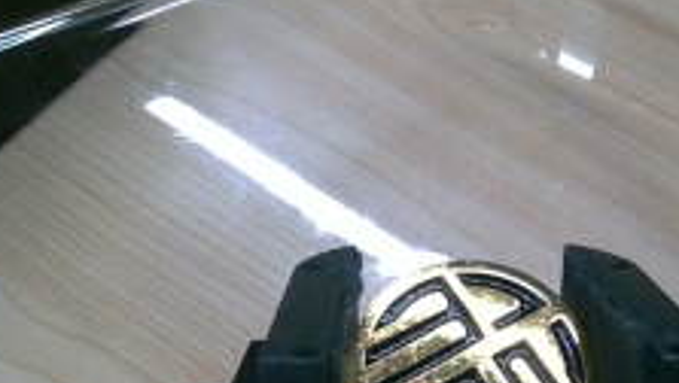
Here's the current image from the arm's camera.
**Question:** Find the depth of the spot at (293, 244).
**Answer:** 191 mm

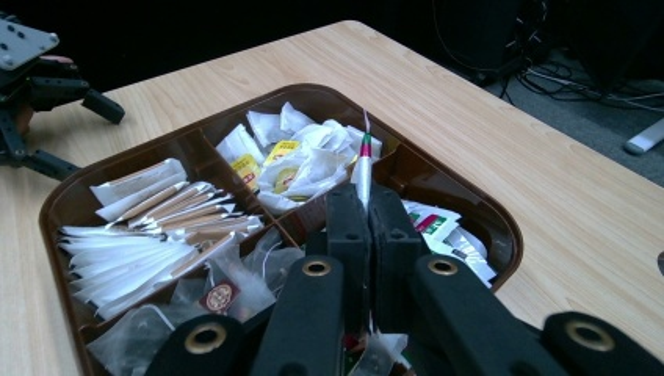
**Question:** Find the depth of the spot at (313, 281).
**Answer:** 66 mm

